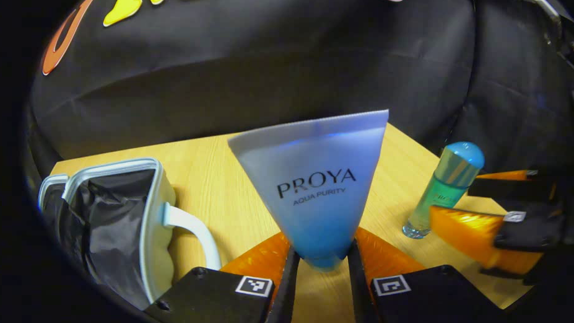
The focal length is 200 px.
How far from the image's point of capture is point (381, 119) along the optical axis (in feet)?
0.204

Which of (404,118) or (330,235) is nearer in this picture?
(330,235)

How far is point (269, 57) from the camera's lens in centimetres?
31.8

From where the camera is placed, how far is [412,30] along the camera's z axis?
314mm

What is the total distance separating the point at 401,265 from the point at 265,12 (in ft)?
1.359

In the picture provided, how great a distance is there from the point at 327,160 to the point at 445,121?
66.8 centimetres

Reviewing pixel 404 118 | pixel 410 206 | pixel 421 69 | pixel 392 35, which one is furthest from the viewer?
pixel 404 118

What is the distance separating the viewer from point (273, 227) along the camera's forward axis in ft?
0.724

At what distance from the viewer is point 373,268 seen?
81 millimetres

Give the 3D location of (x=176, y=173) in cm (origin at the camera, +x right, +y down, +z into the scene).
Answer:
(-19.4, 2.8, 30.9)

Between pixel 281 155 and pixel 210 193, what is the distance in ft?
0.787

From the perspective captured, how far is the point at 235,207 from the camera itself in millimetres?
247

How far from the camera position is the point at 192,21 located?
239 millimetres

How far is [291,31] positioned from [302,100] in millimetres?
162

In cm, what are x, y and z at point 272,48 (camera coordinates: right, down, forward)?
(-3.6, -23.0, 30.7)

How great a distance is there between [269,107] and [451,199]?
14.07 inches

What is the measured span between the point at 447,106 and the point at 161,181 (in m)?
0.716

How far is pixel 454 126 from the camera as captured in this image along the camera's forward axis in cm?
49.5

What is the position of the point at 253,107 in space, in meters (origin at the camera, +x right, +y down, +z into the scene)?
(-0.070, -0.120, 0.380)

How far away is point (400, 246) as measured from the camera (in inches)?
7.01

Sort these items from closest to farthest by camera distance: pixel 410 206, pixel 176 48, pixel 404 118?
1. pixel 410 206
2. pixel 176 48
3. pixel 404 118

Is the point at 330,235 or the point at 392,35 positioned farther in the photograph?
the point at 392,35

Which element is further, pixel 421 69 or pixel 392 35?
pixel 421 69
